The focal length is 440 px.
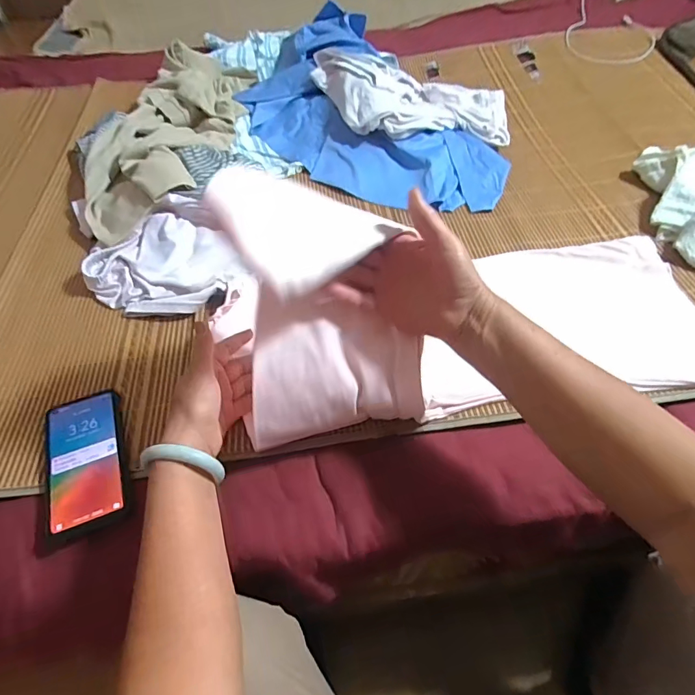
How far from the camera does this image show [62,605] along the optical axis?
0.424 meters

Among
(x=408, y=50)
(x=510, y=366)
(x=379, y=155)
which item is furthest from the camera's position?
(x=408, y=50)

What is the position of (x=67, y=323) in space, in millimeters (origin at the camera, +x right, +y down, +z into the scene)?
(-379, -33, 598)

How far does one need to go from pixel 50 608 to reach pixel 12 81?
4.055ft

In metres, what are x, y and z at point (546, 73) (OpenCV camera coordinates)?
(0.461, -0.634, 1.024)

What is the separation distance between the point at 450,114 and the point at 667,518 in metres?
0.797

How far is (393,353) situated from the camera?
43.9 centimetres

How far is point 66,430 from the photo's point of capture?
48.7 centimetres

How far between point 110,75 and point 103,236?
29.51 inches

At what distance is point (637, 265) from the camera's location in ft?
2.046

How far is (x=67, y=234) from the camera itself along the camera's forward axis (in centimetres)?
71.3

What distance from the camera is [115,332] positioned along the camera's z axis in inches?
23.25

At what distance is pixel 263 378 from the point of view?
0.428 meters

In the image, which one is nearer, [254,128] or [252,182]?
[252,182]

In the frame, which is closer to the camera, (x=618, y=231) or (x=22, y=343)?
(x=22, y=343)

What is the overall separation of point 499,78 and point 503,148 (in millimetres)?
294

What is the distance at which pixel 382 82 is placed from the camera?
33.62 inches

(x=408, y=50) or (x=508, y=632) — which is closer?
(x=508, y=632)

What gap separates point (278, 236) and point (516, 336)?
0.219 m

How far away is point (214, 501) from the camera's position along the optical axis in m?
0.397

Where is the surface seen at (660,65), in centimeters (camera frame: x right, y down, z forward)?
(70.2, -63.2, 99.1)

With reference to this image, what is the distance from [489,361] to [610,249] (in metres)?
0.389

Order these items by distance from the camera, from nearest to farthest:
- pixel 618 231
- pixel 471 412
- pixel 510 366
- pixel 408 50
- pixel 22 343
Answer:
1. pixel 510 366
2. pixel 471 412
3. pixel 22 343
4. pixel 618 231
5. pixel 408 50
